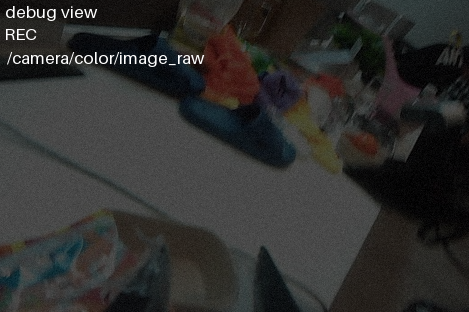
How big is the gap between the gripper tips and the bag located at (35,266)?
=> roughly 22.4 centimetres
